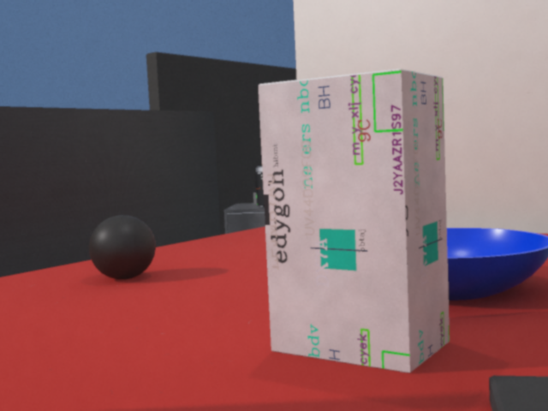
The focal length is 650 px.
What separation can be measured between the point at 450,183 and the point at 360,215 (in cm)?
66.7

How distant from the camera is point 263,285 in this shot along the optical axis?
61.3 cm

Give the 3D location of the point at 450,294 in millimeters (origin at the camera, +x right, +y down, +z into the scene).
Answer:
(138, 70, 498)

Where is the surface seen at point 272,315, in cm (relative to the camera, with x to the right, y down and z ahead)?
(-0.1, 6.9, 40.8)

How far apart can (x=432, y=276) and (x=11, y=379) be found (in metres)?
0.26

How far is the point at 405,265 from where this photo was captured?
352 millimetres

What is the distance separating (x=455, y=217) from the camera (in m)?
0.99

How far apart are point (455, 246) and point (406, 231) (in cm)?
29.0

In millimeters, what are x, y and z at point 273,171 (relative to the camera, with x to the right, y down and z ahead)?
(0, -21, 397)

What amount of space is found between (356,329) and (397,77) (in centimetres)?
14.5

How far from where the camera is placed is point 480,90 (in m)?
0.95

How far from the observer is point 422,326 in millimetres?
371

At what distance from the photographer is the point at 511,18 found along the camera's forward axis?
909 mm

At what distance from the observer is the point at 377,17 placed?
1.04 m

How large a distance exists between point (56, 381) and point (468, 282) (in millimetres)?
292

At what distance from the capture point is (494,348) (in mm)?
393

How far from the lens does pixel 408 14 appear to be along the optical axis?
39.77 inches

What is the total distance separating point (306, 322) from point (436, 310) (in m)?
0.08
